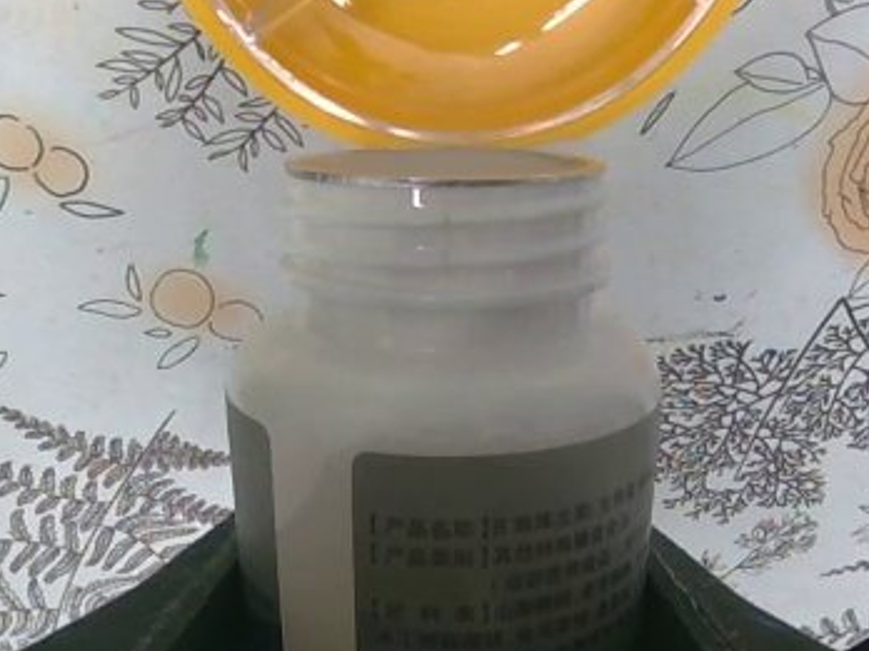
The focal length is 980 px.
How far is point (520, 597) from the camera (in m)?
0.100
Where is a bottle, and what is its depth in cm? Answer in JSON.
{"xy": [443, 420], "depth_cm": 9.3}
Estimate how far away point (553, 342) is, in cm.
9.9
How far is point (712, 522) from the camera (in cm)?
22.0
